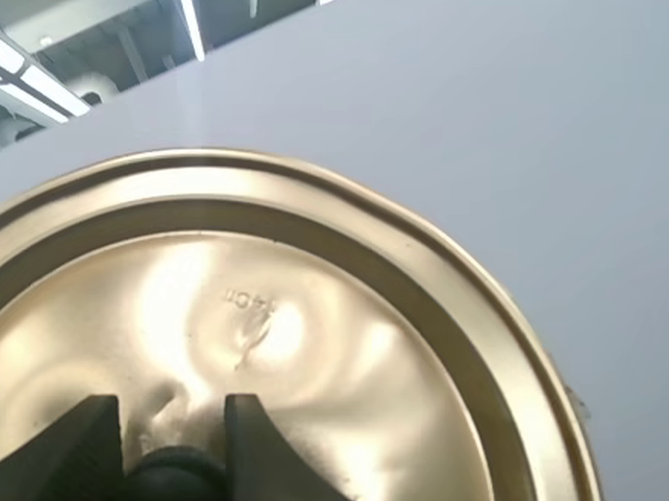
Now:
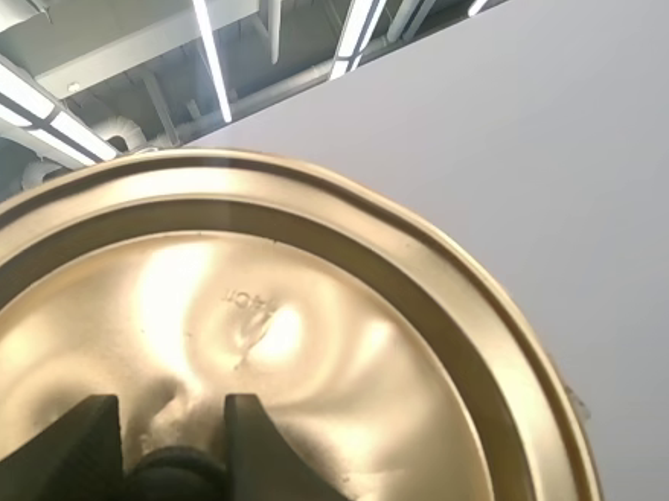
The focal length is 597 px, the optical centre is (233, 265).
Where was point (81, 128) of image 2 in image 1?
[54, 84]
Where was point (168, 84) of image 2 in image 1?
[143, 38]
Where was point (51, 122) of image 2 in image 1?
[21, 77]
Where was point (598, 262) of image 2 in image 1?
[578, 205]
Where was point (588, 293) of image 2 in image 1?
[568, 236]
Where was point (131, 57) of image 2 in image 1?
[104, 8]
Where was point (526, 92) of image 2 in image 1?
[509, 26]
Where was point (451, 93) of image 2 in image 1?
[431, 28]
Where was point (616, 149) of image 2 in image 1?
[600, 87]
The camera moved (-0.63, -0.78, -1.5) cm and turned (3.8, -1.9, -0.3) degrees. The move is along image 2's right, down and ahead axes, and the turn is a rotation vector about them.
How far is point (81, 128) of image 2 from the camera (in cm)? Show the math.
In image 1: (54, 84)
Lens distortion: small
Corrected for the turn = (54, 84) rotated by (-3.8, 1.9, 0.3) degrees = (79, 127)
Parallax in x = 79 - 81 = -2 px, too small to triangulate
Depth by eye ≈ 241.7 cm
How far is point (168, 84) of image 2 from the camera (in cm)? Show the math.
In image 1: (143, 38)
Lens distortion: small
Corrected for the turn = (143, 38) rotated by (-3.8, 1.9, 0.3) degrees = (166, 83)
Parallax in x = 166 - 168 = -2 px, too small to triangulate
Depth by eye ≈ 304.0 cm
